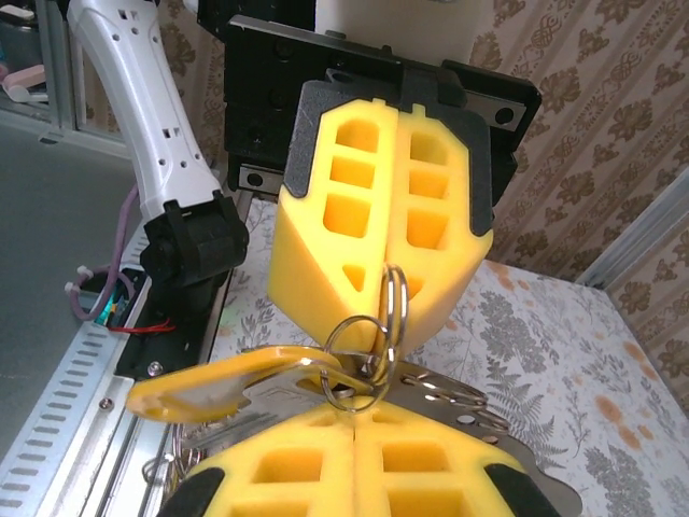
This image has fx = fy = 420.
(1) Distance between the spot at [419, 17] and the spot at [152, 127] please
[A] 12.2 inches
[B] 8.4 inches
Solution: A
(2) How far into the scene is the spot at [9, 149], counting from the camera?
[A] 33.6 inches
[B] 22.3 inches
Solution: B
(3) How far into the scene is the spot at [481, 333], counting from the camera?
[A] 24.4 inches
[B] 42.4 inches
[C] 14.0 inches
Solution: A
